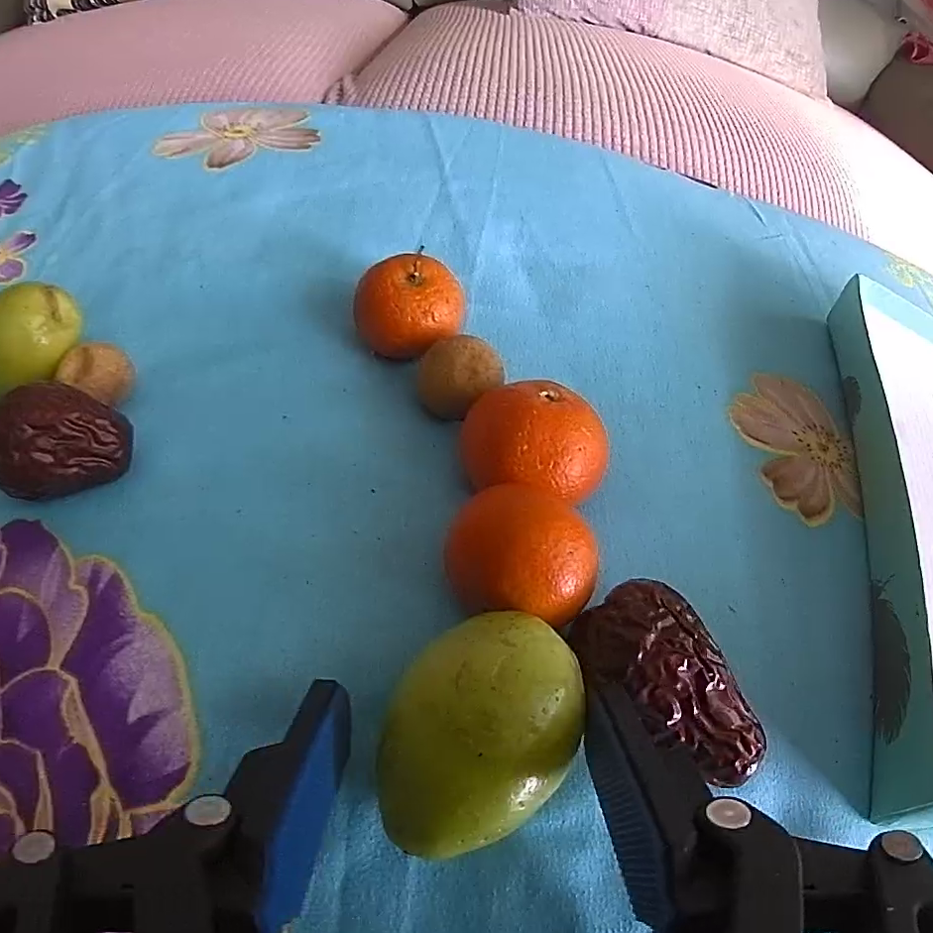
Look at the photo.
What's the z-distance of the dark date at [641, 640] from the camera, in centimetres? ~12.3 cm
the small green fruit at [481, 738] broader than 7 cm Nope
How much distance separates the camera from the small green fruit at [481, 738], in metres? ~0.104 m
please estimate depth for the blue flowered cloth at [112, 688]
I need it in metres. ~0.121 m
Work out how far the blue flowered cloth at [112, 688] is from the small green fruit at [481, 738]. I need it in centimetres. ~8.6 cm
